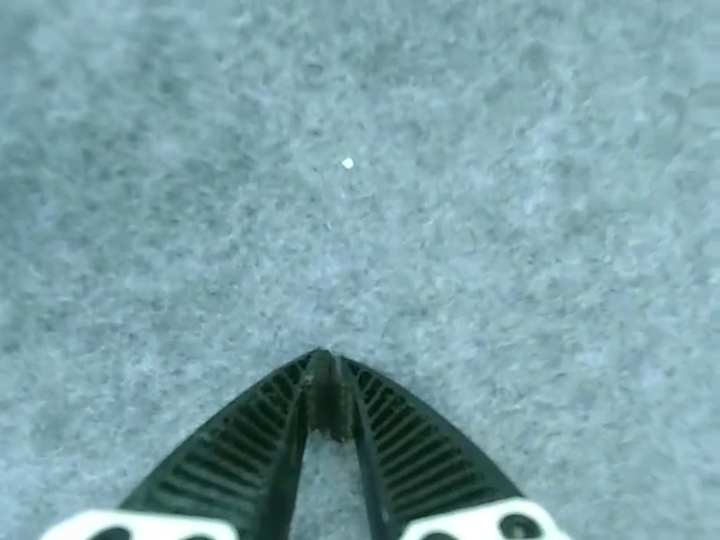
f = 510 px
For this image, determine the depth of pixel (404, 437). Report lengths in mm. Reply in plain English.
It's roughly 95mm from the lens.
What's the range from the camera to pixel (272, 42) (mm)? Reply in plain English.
The depth is 130mm.
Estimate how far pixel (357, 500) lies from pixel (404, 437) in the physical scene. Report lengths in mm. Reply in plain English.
Approximately 49mm.
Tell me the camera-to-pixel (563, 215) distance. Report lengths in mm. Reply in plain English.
About 134mm.
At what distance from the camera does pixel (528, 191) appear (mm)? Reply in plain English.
Depth: 134mm.
